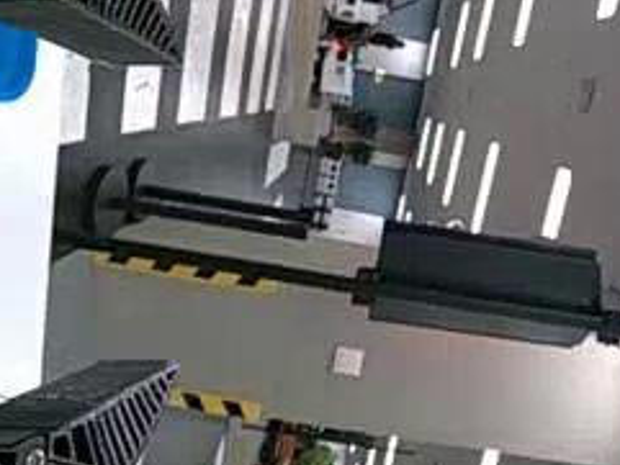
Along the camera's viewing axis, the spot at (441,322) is 1731 millimeters out.
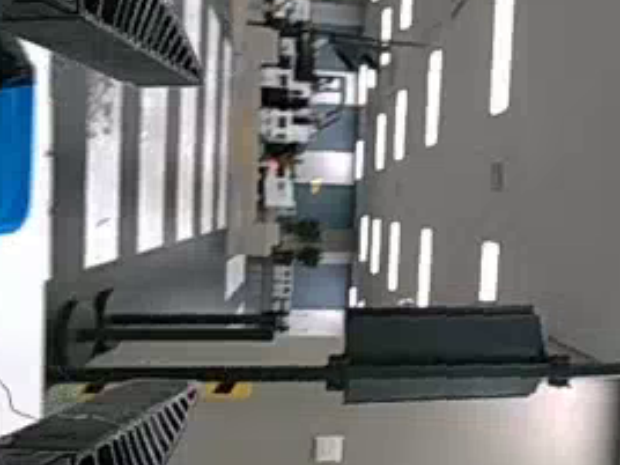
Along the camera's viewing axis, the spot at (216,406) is 2316 millimeters out.
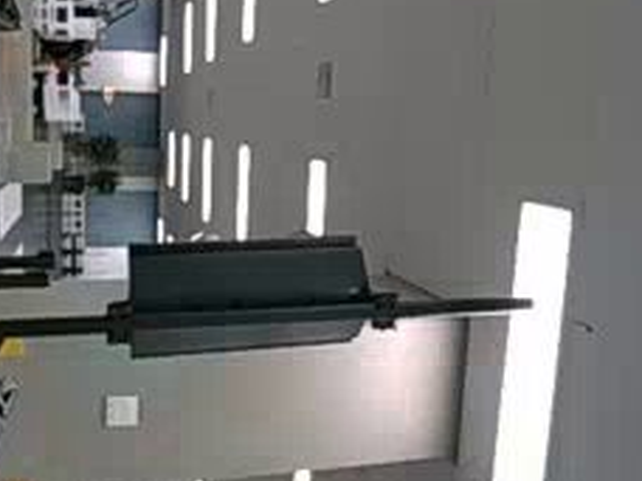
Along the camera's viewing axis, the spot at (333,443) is 2667 millimeters out.
